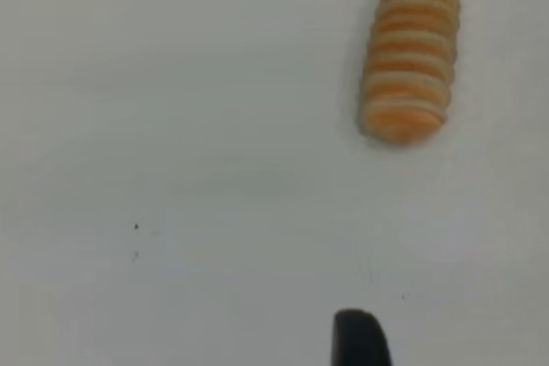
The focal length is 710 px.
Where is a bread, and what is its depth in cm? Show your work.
Position in the image: (409, 68)
Edge pixels: (368, 49), (454, 60)
Apparent span = sqrt((454 - 368)^2 + (60 - 49)^2) = 87 px
True span: about 6.2 cm
Distance = focal length * true span / apparent span = 710 * 6.2 / 87 = 50.6 cm
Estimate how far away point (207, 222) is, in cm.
50.5
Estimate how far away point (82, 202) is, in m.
0.514
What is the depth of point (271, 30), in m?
0.568
